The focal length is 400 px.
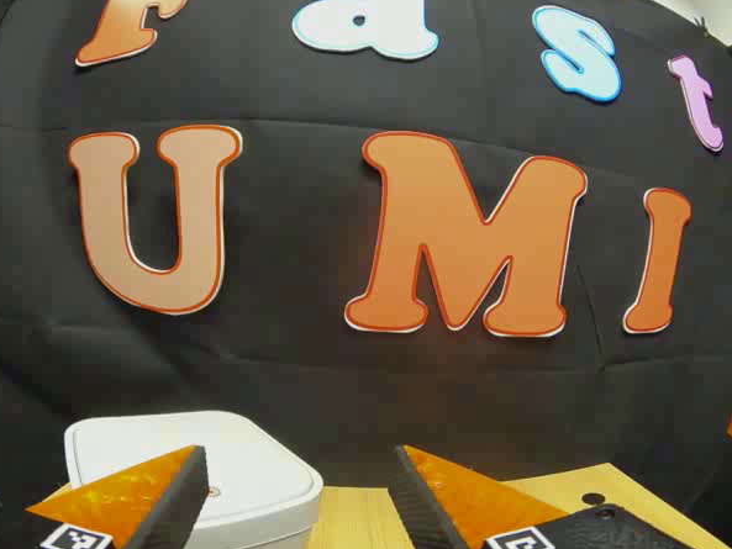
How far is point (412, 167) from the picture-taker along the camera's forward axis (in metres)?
0.546

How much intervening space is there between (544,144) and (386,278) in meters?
0.360

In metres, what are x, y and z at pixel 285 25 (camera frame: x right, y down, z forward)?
(-0.114, -0.473, 0.527)

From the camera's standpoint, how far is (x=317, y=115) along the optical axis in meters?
0.543

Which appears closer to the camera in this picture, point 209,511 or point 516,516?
point 516,516

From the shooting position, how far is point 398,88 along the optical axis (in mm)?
547

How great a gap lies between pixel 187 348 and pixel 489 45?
2.537 feet

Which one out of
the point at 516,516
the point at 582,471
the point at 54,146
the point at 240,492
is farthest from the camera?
the point at 582,471

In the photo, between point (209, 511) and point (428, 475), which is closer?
point (428, 475)

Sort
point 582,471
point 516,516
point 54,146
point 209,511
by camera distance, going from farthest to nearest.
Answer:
point 582,471, point 54,146, point 209,511, point 516,516

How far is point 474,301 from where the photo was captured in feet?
1.921

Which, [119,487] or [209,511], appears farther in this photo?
[209,511]

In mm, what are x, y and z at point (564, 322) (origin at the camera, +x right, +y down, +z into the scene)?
(341, 93, 610)

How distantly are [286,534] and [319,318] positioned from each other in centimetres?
35.7

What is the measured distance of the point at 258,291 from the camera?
0.566 m

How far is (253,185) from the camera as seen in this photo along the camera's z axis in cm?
54.4

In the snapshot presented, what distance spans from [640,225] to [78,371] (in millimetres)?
1074

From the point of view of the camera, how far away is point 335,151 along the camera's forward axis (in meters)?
0.548

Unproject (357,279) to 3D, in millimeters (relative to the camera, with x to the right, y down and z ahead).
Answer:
(-12, 8, 573)

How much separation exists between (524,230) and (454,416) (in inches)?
14.34

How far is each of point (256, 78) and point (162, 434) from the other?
0.589m

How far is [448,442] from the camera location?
2.103ft

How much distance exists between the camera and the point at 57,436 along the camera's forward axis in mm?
578
